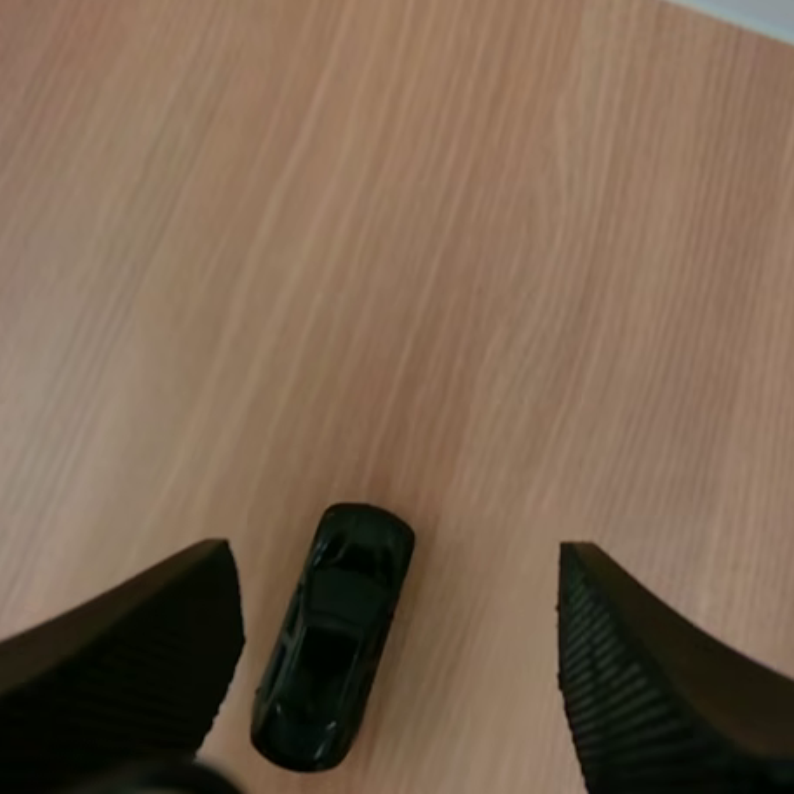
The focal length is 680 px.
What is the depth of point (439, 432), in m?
0.207
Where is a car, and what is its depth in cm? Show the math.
Pixel: (331, 636)
Endpoints: (283, 621), (380, 654)
Apparent size = sqrt((380 - 283)^2 + (654 - 621)^2) = 102 px
Actual size ≈ 2.7 cm
Distance = focal length * actual size / apparent size = 680 * 2.7 / 102 = 18.0 cm
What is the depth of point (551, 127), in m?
0.230
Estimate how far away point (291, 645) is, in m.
0.175
